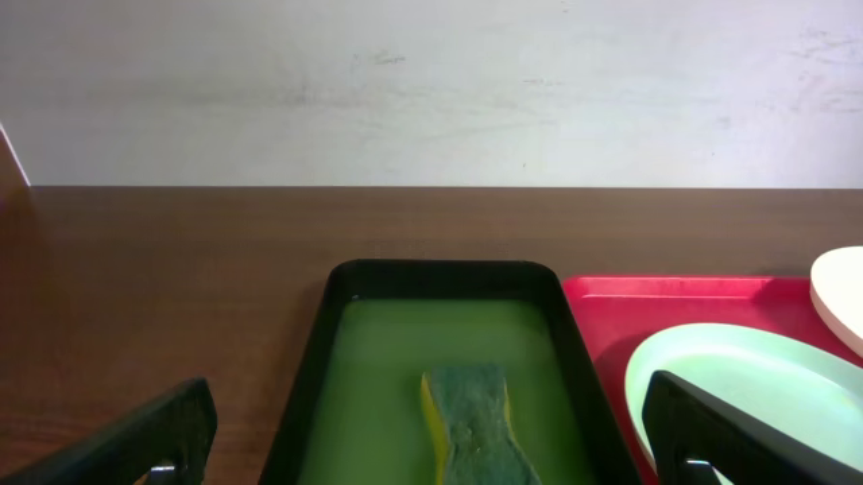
If the wrist turned the camera away from the plate located at (777,377), would it be turning right or left?
Answer:
Left.
To make the centring error on the red tray located at (627,307) worse, should the camera be rotated left or right?
Answer:
Left.
